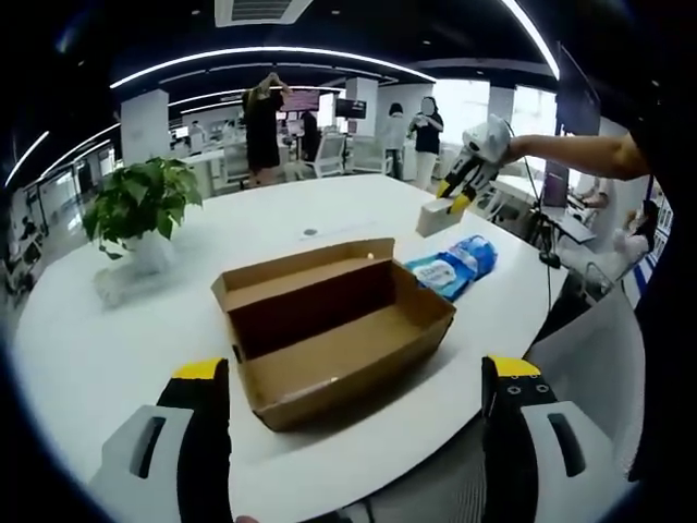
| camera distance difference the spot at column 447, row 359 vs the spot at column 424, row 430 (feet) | 0.3 |
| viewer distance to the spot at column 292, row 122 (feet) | 10.1 |
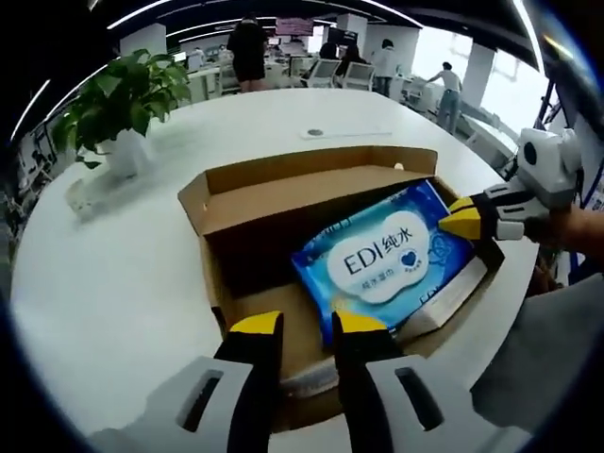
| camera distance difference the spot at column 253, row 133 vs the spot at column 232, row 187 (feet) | 0.6 |
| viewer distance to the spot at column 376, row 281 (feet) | 0.5 |
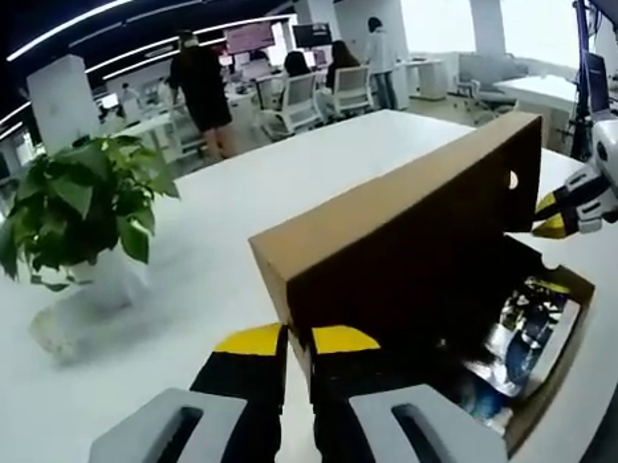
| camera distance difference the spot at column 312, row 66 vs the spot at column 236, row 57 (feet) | 1.7 |
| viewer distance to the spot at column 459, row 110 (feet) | 11.5 |
